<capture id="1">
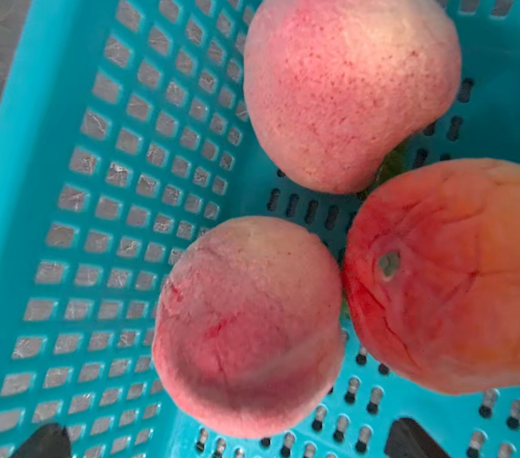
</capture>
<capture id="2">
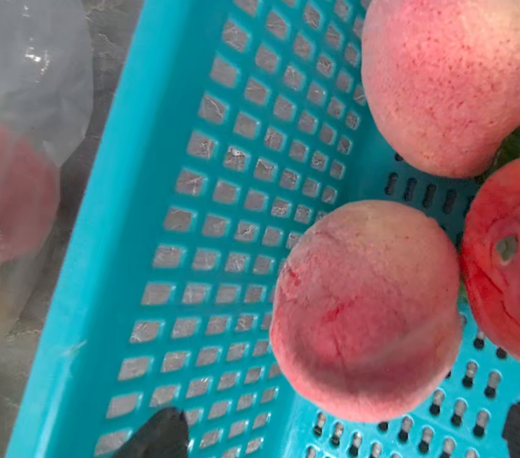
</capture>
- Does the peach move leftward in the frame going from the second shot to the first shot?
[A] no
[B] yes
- [B] yes
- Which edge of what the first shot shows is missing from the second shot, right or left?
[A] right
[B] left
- [A] right
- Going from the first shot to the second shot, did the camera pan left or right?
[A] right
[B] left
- [B] left
